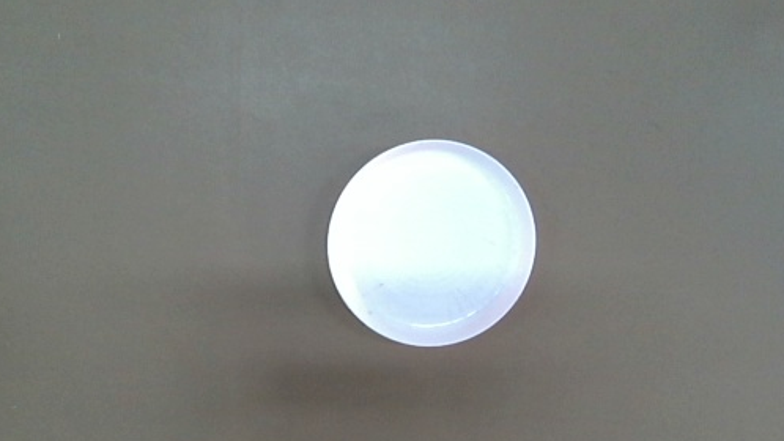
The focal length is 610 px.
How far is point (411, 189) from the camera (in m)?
0.54
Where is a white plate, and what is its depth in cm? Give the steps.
Position in the image: (430, 232)
Edge pixels: (328, 243), (534, 243)
Span in pixels = 534 - 328 = 206 px
Actual span ~ 18.4 cm
Distance from the camera = focal length * actual span / span in pixels = 610 * 18.4 / 206 = 54.5 cm
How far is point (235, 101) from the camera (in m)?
0.53
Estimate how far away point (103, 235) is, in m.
0.56
